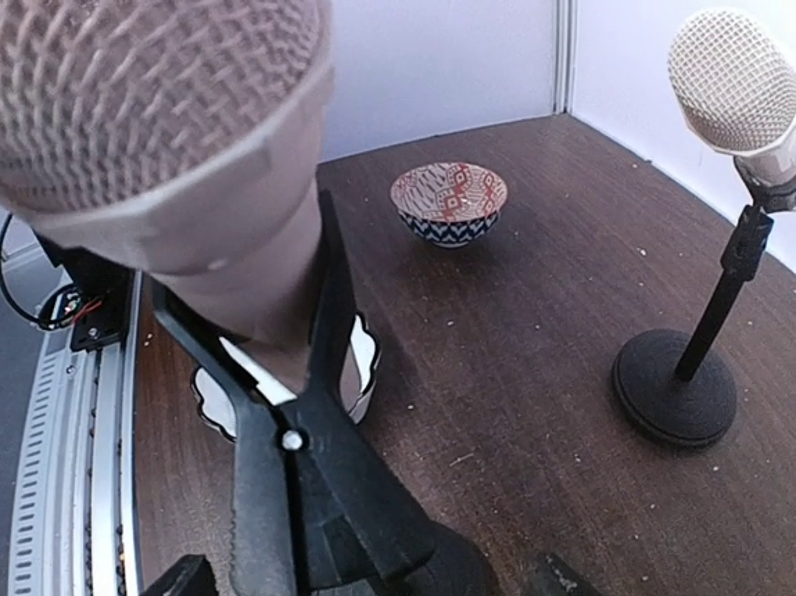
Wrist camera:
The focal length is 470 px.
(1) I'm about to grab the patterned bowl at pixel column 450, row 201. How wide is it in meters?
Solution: 0.109 metres
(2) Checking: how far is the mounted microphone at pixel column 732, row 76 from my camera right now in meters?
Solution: 0.095 metres
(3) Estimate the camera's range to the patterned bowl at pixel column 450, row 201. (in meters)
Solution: 0.502 metres
